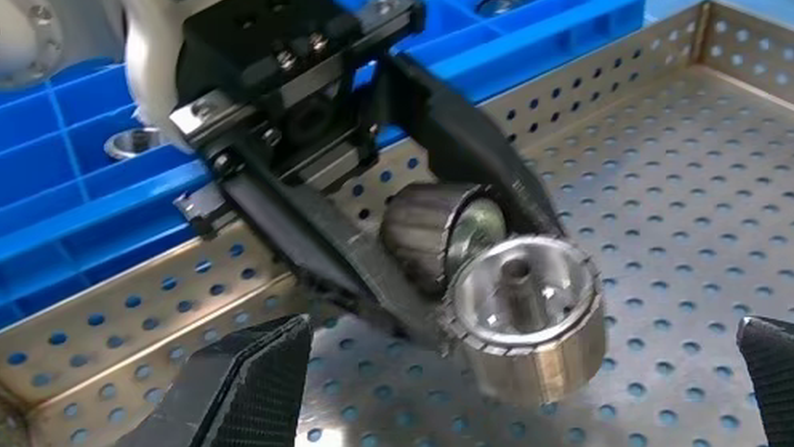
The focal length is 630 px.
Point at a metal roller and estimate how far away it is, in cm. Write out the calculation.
Pixel: (527, 298)
Edges: (517, 237), (534, 403)
Apparent span = √((534 − 517)² + (403 − 237)²) = 167 px
True span ≈ 3.9 cm
Depth = focal length × true span / apparent span = 630 × 3.9 / 167 = 14.7 cm
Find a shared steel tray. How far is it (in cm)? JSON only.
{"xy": [740, 169], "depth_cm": 31.0}
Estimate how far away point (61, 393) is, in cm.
24.1
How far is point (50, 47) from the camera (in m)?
0.19
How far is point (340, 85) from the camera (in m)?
0.17
